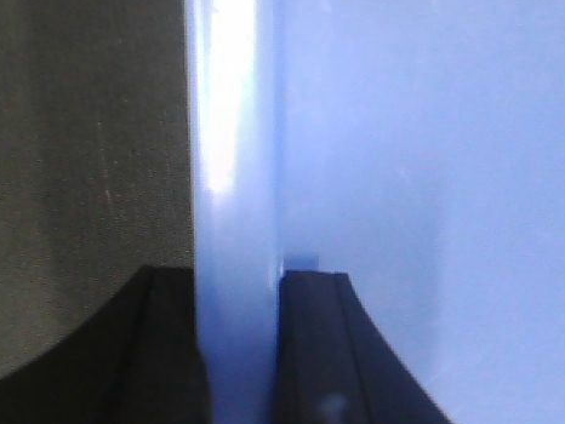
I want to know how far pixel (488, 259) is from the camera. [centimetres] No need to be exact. 16 cm
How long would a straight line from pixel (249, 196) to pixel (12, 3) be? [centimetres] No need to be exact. 23 cm
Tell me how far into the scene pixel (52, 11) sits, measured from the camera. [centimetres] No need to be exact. 27 cm
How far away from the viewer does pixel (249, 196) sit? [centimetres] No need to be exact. 10 cm
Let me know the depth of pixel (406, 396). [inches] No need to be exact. 3 in
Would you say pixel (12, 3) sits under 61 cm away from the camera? yes
